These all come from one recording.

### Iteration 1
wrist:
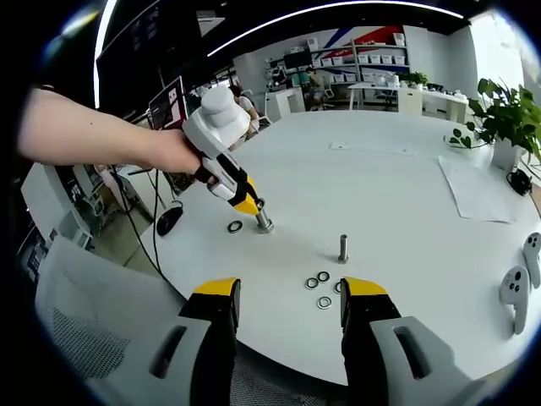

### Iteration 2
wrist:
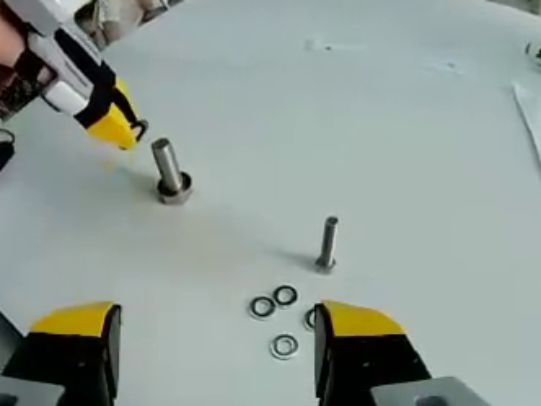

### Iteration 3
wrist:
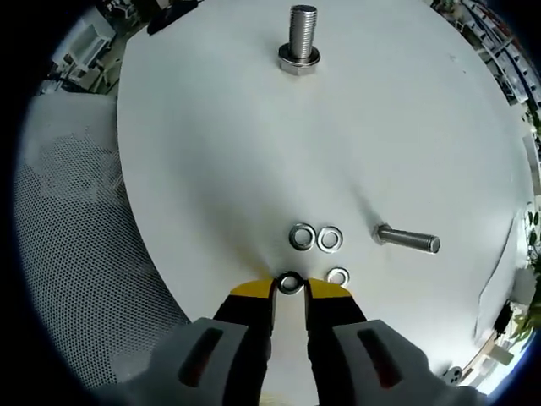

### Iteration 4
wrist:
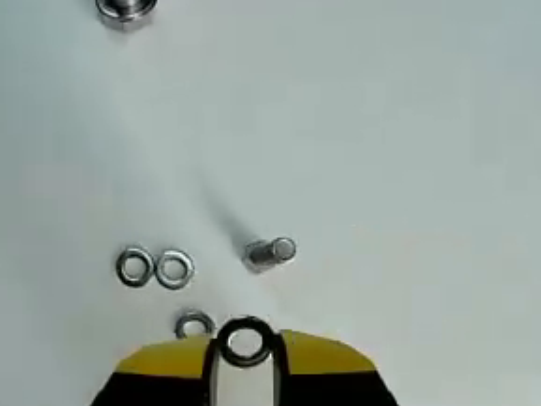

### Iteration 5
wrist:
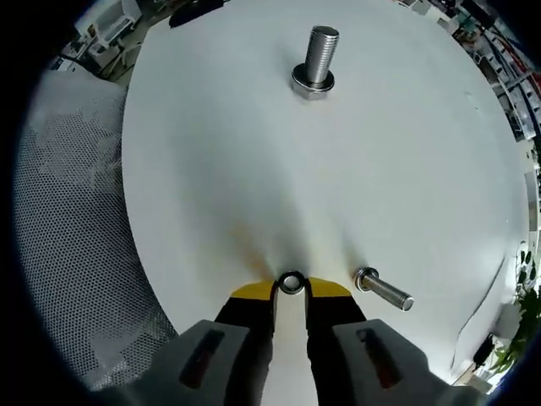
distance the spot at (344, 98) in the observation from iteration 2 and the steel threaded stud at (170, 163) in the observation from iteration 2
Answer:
Looks like 26.3 cm.
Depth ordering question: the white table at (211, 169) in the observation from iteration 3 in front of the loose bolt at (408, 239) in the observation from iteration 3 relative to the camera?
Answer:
nope
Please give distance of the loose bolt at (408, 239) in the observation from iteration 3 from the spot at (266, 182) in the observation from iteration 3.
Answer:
Estimated: 10.2 cm.
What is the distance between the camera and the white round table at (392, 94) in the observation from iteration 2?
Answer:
I'd say 45.4 cm.
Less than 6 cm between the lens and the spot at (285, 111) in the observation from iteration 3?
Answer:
nope
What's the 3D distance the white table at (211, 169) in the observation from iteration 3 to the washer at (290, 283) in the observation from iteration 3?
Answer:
10.3 cm
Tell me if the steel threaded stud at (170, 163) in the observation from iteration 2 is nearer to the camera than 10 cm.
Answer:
nope
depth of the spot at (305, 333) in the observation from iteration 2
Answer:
About 24.8 cm from the camera.
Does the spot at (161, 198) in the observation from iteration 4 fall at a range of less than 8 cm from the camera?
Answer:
nope
